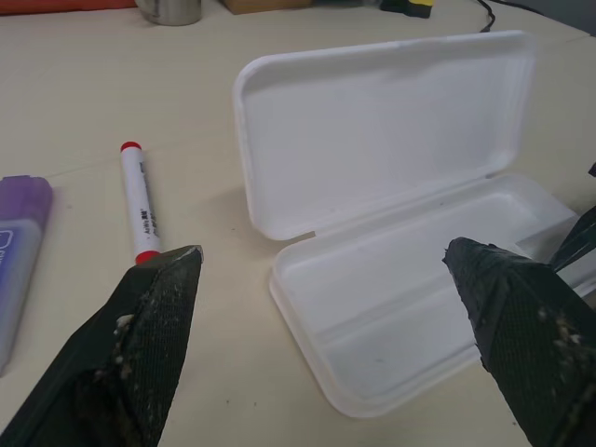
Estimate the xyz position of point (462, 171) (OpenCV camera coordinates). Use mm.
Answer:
(107, -36, 241)

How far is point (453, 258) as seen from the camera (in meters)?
0.099

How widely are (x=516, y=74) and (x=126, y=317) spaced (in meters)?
0.259

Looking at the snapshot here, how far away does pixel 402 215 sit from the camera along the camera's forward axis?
0.224 meters

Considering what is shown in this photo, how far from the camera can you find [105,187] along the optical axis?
23.2cm

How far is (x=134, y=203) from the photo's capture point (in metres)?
0.216

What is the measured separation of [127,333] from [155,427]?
0.070 ft

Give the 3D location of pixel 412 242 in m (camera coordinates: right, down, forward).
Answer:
(0.066, 0.009, 0.213)

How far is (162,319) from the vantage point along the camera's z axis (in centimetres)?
7.3

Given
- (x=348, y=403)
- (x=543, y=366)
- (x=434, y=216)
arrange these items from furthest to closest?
(x=434, y=216), (x=348, y=403), (x=543, y=366)

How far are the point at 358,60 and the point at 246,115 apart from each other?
0.061 metres

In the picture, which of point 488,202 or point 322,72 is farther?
point 488,202

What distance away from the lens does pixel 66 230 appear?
0.679 feet

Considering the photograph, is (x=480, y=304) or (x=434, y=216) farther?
(x=434, y=216)

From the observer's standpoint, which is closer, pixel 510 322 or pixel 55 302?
pixel 510 322

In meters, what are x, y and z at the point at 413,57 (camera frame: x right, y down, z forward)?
(0.060, -0.088, 0.189)

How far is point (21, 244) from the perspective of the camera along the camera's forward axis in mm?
184

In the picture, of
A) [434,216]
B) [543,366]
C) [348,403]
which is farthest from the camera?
[434,216]

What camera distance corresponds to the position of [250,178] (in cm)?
17.6

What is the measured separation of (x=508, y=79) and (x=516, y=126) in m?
0.033

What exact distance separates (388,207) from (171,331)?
16.9 cm

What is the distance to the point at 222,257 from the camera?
201 mm

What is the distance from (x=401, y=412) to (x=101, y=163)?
23.2cm
